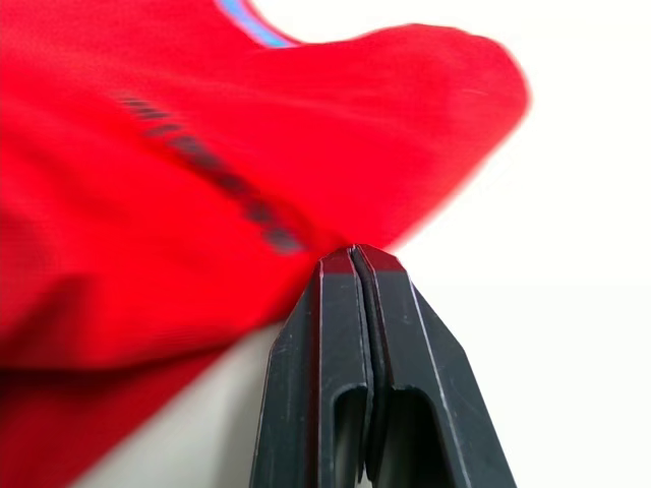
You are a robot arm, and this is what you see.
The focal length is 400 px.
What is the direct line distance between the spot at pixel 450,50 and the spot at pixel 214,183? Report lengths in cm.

9.1 centimetres

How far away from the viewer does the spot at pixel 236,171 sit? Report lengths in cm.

10.2 centimetres

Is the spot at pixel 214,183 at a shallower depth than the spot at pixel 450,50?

Yes

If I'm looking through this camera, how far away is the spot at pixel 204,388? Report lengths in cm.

8.3 centimetres

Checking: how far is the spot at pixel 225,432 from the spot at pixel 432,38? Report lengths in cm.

13.5 centimetres

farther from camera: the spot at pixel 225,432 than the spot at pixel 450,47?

No

